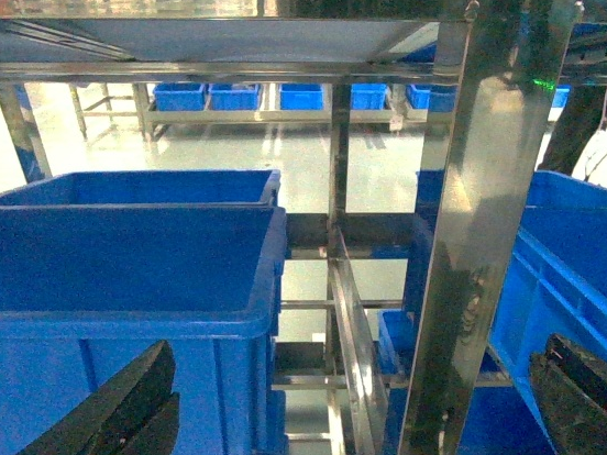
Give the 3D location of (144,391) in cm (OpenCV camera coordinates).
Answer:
(-3.1, 3.2, 8.6)

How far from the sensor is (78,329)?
30.8cm

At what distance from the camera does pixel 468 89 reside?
0.164 meters

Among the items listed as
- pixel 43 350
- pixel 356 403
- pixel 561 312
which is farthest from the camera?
pixel 356 403

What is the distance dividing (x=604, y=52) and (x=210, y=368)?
0.449 meters

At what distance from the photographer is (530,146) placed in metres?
0.176

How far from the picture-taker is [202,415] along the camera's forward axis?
35.8 cm

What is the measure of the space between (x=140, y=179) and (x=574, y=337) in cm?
85.0

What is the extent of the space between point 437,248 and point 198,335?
184 mm

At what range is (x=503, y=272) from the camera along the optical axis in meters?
0.206

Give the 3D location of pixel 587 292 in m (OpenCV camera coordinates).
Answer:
(0.233, 0.054, 0.354)

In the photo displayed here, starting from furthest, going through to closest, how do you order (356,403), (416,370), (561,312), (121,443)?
(356,403), (561,312), (416,370), (121,443)

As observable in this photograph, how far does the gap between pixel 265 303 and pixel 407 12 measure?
23.7 centimetres

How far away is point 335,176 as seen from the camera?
37.24 inches

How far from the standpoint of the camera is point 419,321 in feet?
0.739

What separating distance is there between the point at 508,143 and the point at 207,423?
31.2 cm

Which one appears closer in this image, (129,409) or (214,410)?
(129,409)

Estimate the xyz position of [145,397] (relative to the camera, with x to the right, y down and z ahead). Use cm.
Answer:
(-3.1, 3.3, 8.6)

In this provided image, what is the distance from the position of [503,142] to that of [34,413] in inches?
15.52

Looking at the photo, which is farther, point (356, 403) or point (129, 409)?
point (356, 403)

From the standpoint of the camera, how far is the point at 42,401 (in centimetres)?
35.5

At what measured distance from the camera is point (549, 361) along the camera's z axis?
0.094 m
